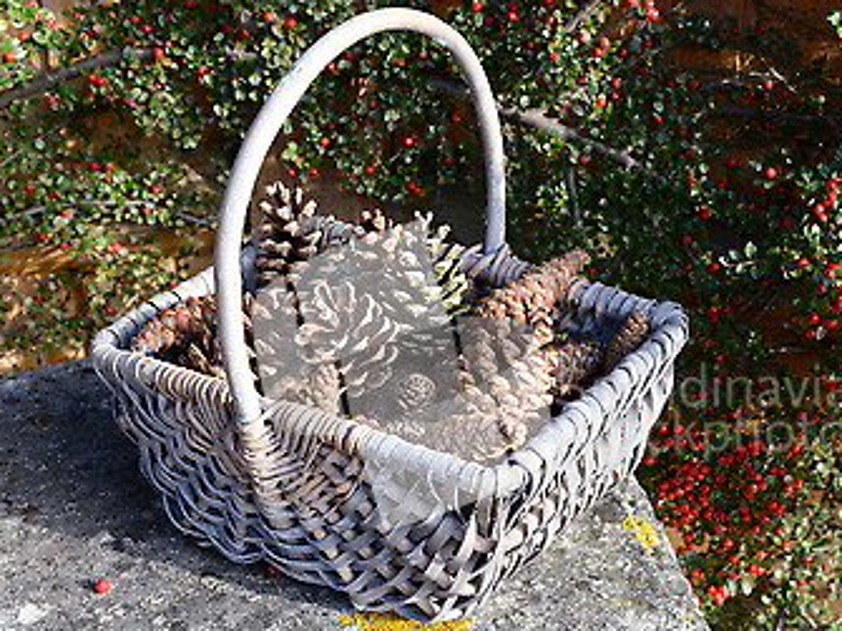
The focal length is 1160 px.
### Could you tell me the width of the pine cone at 534,290?
Roughly 4.0 cm.

### Before I do anything, I need to know how wide the wicker basket at 358,466 is.
I'd estimate 35.6 cm.

### The cluster of pine cones at 398,330 from the woven basket rim at 378,438, distance?
I'd say 13.8 cm.

### The wicker basket at 358,466 is how far from the camera?
Roughly 67.0 cm.

